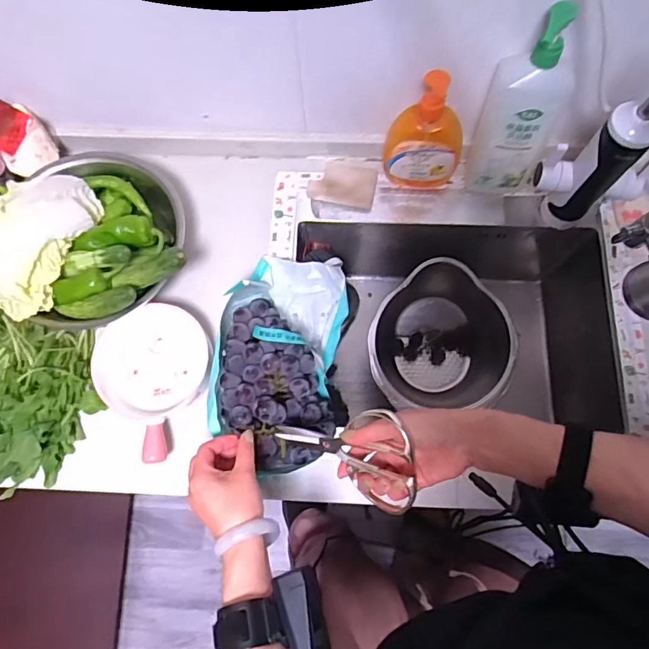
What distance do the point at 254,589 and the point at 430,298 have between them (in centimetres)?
56.8

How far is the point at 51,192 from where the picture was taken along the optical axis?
65.5 cm

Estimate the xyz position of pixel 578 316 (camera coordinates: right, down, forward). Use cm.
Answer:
(39.5, -1.3, 75.8)

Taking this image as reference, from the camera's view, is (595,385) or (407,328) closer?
(595,385)

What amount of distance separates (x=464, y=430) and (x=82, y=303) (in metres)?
0.494

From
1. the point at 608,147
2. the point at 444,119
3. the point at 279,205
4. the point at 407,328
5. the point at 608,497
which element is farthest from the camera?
the point at 407,328

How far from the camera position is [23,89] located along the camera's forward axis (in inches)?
27.73

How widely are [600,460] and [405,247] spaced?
547mm

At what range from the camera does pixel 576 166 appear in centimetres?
61.1

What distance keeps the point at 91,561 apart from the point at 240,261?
85.4 centimetres

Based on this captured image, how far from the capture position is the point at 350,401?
88.2cm

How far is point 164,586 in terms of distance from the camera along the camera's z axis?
1.297 m

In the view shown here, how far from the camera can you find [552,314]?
83.2 cm

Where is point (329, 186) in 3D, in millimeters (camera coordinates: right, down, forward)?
(7, -205, 728)

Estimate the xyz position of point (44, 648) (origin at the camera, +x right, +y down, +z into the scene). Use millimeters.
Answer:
(-543, 628, 961)

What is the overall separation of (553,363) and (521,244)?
24.3cm

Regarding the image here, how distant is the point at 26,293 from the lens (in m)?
0.603

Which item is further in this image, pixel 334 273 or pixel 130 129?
pixel 130 129

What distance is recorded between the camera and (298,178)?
75.3cm

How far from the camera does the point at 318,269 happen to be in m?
0.681

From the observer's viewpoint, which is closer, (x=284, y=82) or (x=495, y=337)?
(x=284, y=82)

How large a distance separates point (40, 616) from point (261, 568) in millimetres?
780

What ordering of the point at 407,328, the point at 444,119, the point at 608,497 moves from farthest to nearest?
the point at 407,328 > the point at 444,119 > the point at 608,497
